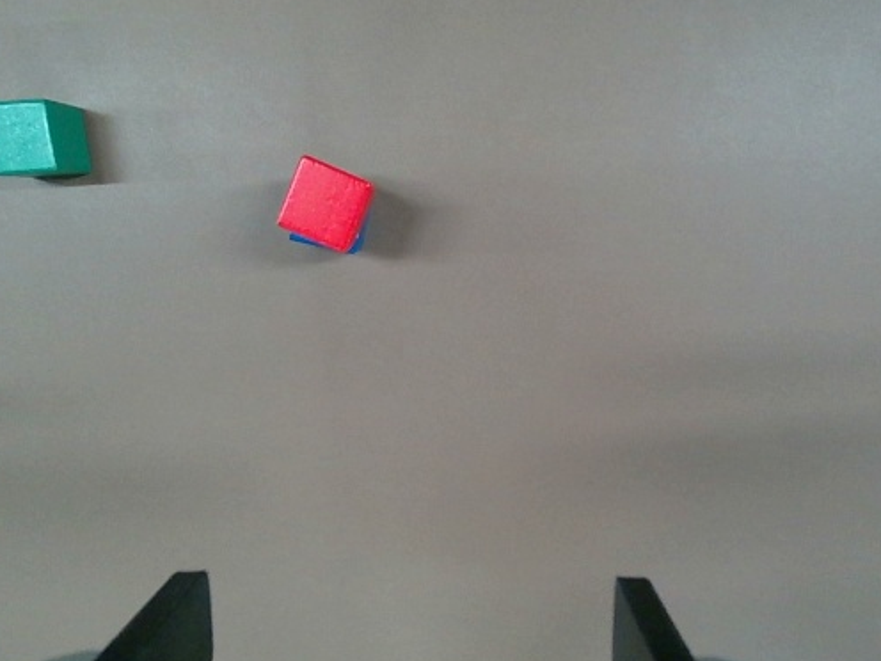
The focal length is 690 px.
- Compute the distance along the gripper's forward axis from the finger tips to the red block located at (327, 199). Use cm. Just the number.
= 31.3
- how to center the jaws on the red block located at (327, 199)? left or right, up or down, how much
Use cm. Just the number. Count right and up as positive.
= [-7.8, 12.1]
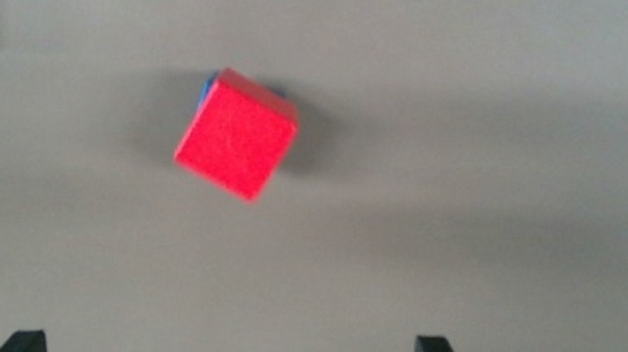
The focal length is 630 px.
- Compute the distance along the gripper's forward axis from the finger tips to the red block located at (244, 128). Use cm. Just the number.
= 18.3
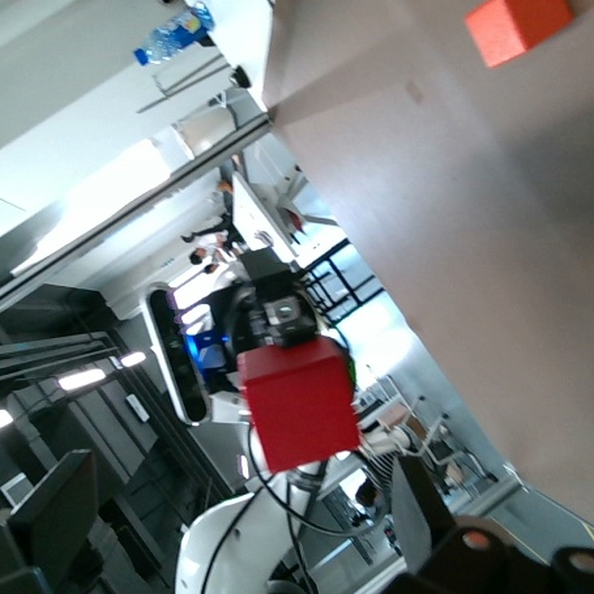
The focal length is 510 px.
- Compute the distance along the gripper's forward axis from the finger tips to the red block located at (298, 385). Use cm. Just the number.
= 11.9
